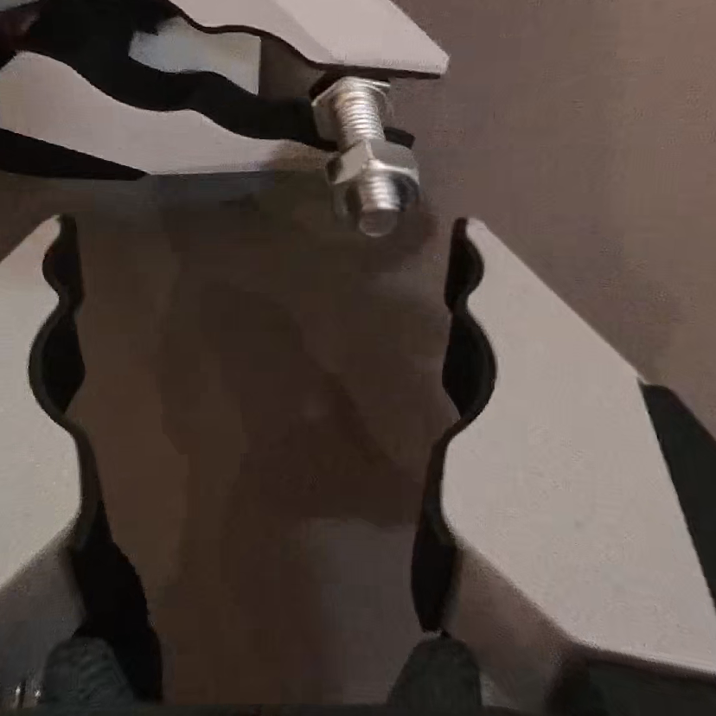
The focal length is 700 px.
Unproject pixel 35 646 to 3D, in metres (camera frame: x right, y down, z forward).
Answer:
(-0.033, 0.028, 0.069)

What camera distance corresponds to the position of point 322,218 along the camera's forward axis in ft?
0.573

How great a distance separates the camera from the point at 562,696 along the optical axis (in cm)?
7.1

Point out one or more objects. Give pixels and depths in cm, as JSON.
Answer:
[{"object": "nut", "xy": [371, 164], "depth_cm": 13.0}]

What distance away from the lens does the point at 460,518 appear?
0.253ft

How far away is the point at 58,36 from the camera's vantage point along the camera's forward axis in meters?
0.146

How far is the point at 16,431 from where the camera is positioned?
80mm

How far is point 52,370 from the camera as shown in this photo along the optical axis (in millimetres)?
95

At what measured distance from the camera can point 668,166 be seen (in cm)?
15.5

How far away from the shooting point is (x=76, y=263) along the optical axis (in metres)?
0.118
